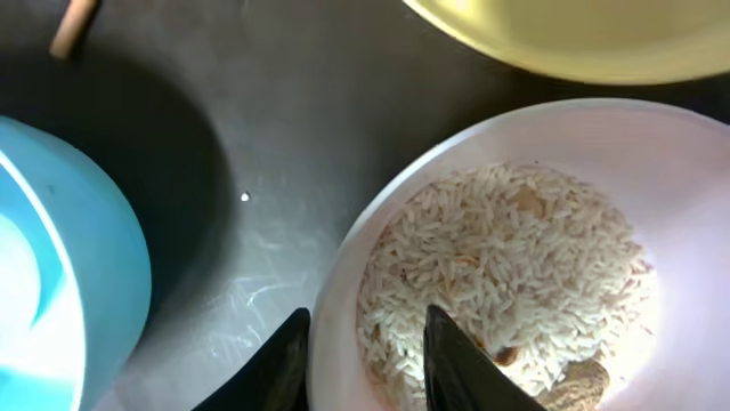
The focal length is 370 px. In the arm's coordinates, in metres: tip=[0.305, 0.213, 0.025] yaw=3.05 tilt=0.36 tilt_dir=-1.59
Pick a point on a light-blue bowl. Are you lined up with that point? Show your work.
Light-blue bowl: pixel (64, 203)
Where the gripper would land: (362, 317)
Gap right in the picture ~ -0.070 m
Gap up in the picture ~ 0.035 m
Picture right, in the arm's axes = (cos(yaw), sin(yaw)) = (cos(3.05), sin(3.05)) = (-0.996, 0.091)
Picture up, in the arm's axes = (-sin(yaw), cos(yaw)) = (-0.091, -0.996)
Move = gap right * picture right + gap up * picture up = -0.070 * (-0.996, 0.091) + 0.035 * (-0.091, -0.996) = (0.067, -0.041) m
Target = tip + move = (0.305, 0.213) + (0.067, -0.041) = (0.372, 0.172) m
Length of the move = sqrt(0.067**2 + (-0.041)**2) = 0.079 m
Lined up (within 0.02 m)? 0.079 >= 0.02, so no
